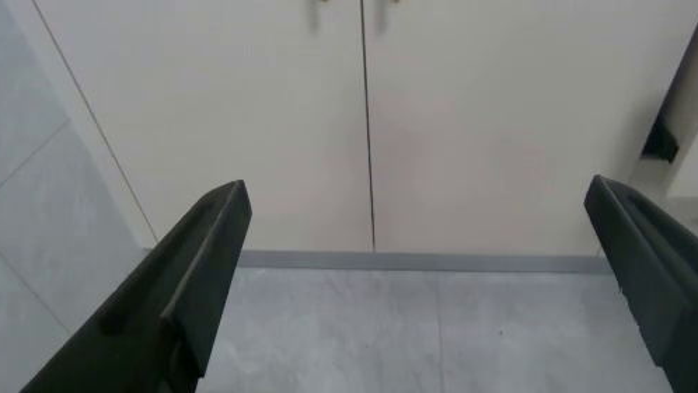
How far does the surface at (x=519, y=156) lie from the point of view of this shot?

68.9 cm

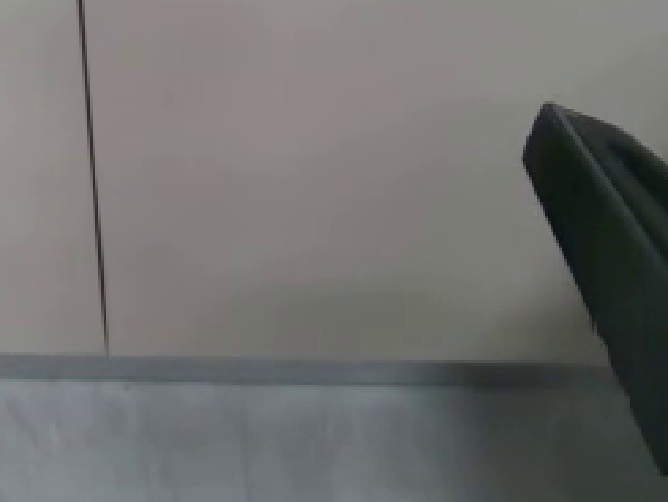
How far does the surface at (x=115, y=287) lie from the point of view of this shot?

69.4 cm

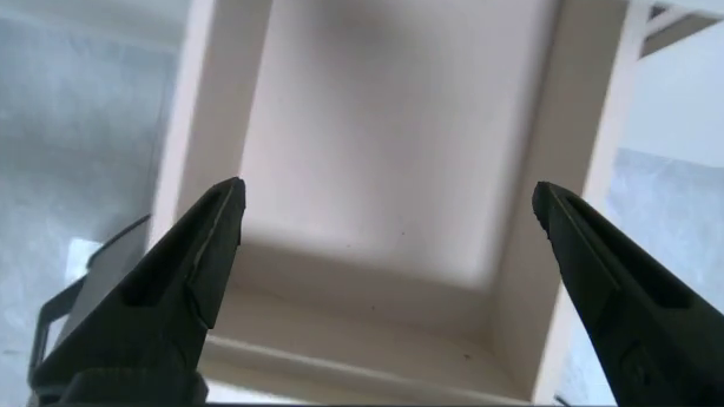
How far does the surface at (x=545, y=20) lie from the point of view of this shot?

43.6 cm

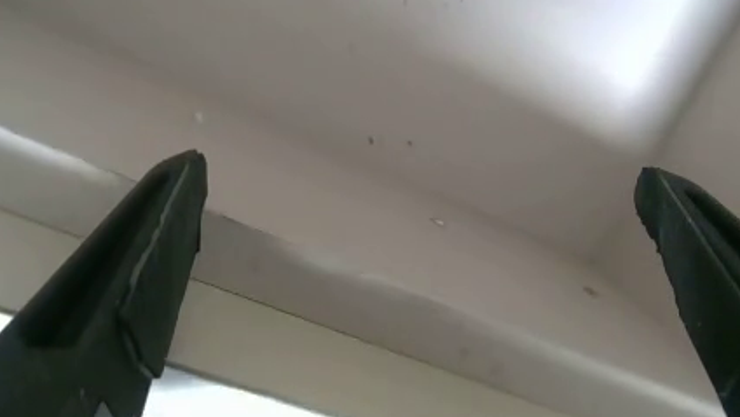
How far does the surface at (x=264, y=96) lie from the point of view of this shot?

25.9 cm

